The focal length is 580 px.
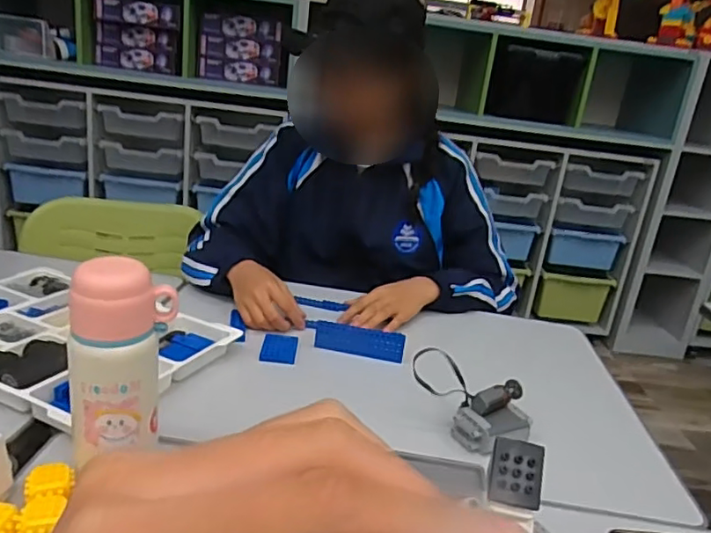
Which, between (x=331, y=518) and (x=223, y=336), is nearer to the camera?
(x=331, y=518)

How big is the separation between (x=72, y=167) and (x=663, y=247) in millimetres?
2299

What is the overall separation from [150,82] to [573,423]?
1.864 meters

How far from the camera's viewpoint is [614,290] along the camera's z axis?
2360 millimetres

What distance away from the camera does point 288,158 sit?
1124mm

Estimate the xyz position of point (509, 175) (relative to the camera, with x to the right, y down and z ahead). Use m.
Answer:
(0.600, -0.354, 2.261)

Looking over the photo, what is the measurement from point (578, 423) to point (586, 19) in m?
1.840

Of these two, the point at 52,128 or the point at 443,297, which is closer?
the point at 443,297

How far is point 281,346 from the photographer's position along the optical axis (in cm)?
80.9

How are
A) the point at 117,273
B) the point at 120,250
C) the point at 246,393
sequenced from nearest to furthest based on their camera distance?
the point at 117,273 → the point at 246,393 → the point at 120,250

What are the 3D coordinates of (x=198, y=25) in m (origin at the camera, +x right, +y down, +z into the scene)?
(-0.555, -0.850, 2.057)

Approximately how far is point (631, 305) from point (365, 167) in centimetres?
174.8

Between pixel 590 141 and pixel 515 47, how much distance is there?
444 mm

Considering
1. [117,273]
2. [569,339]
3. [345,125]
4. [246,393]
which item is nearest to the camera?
[117,273]

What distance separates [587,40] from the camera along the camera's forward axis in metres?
2.035

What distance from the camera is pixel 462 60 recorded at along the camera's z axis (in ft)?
7.859

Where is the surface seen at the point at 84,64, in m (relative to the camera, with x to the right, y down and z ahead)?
(-0.964, -0.719, 2.073)

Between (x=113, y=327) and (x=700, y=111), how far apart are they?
7.543 feet

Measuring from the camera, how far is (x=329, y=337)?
0.828 meters

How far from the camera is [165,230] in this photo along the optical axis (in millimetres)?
1249

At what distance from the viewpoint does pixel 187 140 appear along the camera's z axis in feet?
7.049

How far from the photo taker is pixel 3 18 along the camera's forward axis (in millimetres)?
2071
